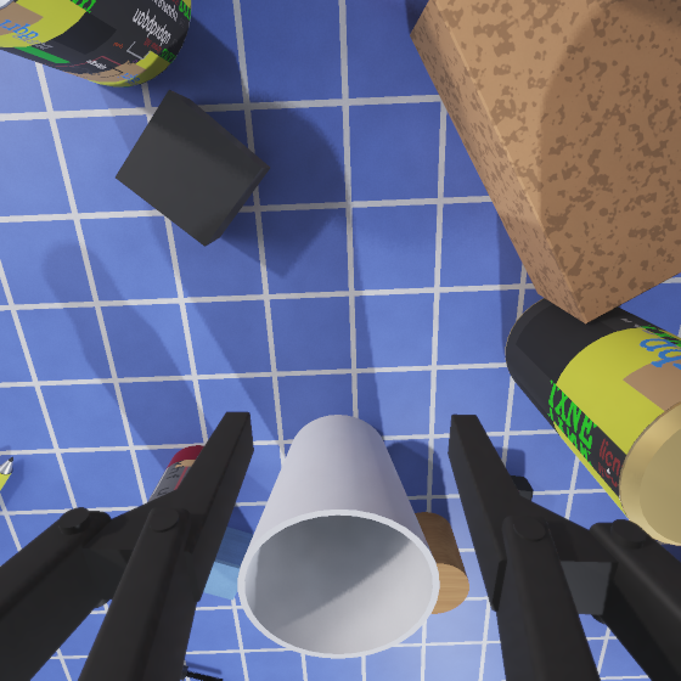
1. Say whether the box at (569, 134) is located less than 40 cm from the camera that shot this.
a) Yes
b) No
a
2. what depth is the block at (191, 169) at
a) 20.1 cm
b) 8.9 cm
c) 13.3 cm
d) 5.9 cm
a
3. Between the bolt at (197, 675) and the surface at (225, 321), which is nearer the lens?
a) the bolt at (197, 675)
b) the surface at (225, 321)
b
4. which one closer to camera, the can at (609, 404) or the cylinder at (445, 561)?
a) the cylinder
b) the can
b
